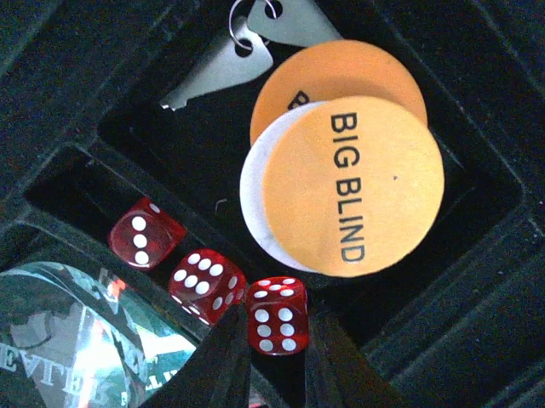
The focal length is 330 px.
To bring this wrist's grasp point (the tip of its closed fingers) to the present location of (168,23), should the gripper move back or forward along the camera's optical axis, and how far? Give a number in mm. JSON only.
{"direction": "back", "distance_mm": 19}

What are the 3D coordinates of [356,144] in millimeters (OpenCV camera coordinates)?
(21, -15, 83)

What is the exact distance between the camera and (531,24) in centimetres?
6.6

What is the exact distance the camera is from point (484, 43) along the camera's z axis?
0.229 feet

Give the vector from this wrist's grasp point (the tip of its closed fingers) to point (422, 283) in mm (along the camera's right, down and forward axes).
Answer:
(43, -10, 2)

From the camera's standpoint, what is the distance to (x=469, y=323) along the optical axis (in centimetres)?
11.7

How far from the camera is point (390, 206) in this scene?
0.286ft

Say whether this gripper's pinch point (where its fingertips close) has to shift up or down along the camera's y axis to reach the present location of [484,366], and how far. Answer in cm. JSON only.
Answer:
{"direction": "down", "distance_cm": 2.5}

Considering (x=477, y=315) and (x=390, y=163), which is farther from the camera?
(x=477, y=315)

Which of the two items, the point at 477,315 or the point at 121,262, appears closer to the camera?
the point at 121,262

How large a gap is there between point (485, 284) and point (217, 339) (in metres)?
0.098

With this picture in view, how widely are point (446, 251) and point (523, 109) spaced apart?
0.043 m

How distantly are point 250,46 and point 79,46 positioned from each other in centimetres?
4.7

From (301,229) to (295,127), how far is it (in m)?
0.026

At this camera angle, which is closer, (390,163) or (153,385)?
(390,163)

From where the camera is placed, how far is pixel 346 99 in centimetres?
8.0

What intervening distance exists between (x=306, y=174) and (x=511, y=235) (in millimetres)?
81

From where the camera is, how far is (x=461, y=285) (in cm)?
11.6

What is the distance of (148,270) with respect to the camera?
96mm

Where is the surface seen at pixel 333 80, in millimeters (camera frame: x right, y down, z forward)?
(16, -32, 86)

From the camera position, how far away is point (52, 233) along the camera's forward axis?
8.8cm

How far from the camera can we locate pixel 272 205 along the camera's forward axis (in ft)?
0.282

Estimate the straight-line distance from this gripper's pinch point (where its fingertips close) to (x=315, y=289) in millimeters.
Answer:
23

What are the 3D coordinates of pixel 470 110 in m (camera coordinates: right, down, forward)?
(0.051, -0.024, 0.085)

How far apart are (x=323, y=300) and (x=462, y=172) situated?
2.43 inches
